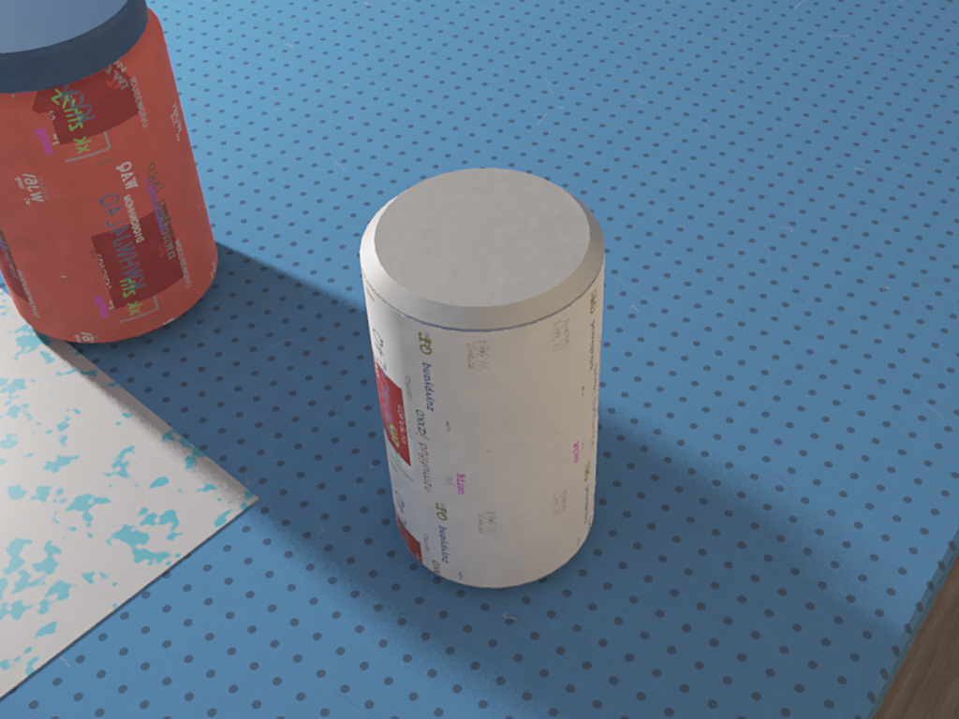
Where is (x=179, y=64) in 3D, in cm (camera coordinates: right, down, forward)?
(-15.1, -14.8, 62.9)

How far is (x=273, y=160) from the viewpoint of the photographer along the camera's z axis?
1.867ft

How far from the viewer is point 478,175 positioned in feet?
1.162

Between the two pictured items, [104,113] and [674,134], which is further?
[674,134]

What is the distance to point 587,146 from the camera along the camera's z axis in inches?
22.34

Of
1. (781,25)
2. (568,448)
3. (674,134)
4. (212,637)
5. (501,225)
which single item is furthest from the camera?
(781,25)

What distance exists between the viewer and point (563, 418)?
0.351 metres

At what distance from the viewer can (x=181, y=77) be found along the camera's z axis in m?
0.621

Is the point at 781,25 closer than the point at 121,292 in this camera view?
No

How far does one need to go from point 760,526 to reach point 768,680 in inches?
2.26

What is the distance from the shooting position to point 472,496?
36.4cm

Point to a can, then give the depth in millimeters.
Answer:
(488,370), 326 millimeters

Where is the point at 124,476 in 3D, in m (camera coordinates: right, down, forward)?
(-0.124, 0.041, 0.440)

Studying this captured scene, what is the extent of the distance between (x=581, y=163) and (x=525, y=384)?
0.247 meters

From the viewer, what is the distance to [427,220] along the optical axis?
341mm

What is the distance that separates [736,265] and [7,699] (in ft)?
1.021

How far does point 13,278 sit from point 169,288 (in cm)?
5.7

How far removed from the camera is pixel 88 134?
1.372 feet
